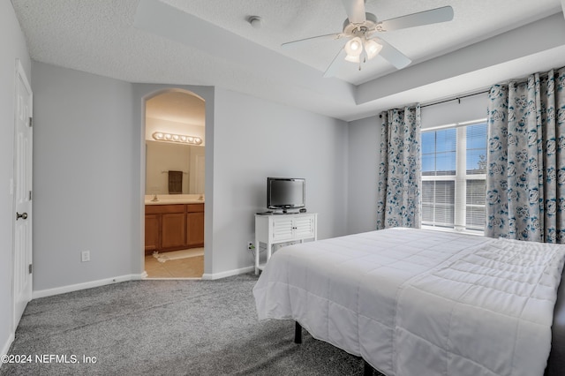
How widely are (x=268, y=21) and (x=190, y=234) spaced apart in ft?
11.9

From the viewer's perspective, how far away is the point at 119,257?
3146 millimetres

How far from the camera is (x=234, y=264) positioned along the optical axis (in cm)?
352

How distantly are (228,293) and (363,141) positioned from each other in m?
3.32

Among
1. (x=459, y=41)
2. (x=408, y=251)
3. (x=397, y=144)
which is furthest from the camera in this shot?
(x=397, y=144)

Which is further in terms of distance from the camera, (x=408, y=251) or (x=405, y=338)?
(x=408, y=251)

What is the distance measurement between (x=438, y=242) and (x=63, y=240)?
11.7 feet

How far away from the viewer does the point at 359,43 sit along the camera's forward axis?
2.07 meters

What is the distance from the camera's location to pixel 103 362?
170 centimetres

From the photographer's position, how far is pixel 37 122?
2.69m

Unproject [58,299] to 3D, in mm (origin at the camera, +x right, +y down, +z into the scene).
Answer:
(-2173, 1084, 2621)

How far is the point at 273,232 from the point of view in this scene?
343 centimetres

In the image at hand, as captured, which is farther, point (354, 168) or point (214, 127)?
point (354, 168)

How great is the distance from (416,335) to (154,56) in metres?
2.95

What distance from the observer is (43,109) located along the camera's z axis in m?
2.72

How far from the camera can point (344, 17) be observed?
233 cm

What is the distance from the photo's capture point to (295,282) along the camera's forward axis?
1707mm

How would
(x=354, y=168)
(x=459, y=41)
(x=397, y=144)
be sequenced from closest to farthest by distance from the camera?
(x=459, y=41) < (x=397, y=144) < (x=354, y=168)

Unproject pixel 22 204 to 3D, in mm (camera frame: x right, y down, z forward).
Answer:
(-2229, 140, 2314)

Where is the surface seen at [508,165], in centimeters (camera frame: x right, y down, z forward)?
(249, -25, 296)

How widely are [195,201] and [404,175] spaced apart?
3.61 metres

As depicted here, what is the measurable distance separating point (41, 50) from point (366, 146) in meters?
4.30

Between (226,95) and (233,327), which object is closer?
(233,327)
